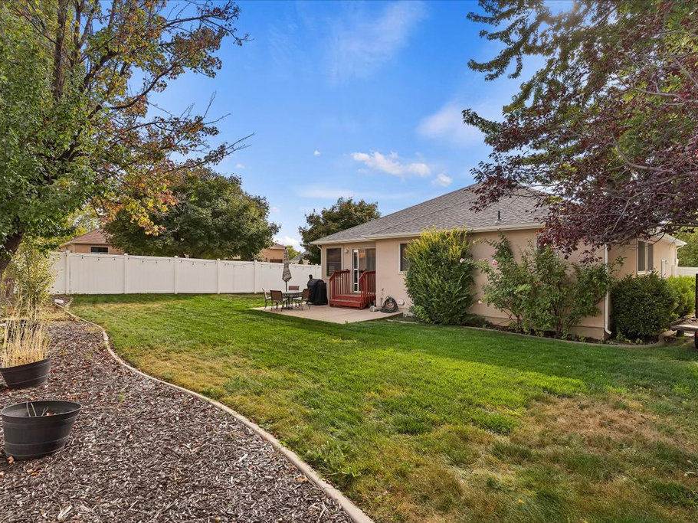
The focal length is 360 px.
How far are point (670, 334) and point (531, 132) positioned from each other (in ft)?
29.8

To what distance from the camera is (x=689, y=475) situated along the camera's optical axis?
9.46 feet

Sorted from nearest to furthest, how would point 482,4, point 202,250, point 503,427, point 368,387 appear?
point 503,427, point 368,387, point 482,4, point 202,250

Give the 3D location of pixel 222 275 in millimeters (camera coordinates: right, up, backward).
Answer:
(-6833, -752, -19810)

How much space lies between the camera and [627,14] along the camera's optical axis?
14.7 feet

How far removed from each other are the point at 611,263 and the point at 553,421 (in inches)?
250

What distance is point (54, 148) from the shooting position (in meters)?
5.88

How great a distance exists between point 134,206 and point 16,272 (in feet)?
15.0

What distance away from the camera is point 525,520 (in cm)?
239

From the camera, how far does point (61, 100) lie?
19.4ft

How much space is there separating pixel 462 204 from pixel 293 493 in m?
12.8

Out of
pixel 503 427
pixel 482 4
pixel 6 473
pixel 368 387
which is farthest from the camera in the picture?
pixel 482 4

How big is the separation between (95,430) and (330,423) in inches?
94.1

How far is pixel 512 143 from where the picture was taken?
4.70 meters

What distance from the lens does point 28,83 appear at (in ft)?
18.0

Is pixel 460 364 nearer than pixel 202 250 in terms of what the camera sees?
Yes

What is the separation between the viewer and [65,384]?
5.18 m

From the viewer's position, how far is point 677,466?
3018mm

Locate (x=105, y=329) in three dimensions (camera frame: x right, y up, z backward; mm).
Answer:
(-5964, -1675, -9065)

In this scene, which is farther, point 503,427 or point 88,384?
point 88,384

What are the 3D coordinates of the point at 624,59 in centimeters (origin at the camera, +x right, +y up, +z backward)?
(295, 216, -374)

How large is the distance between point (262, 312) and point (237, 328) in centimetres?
341
